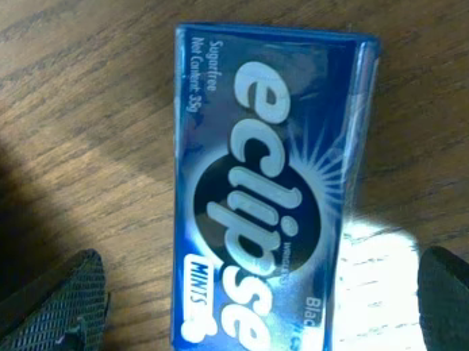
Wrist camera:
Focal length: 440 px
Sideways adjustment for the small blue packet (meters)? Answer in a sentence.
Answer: Taken left-right from the claw, the small blue packet is located 0.003 m to the right.
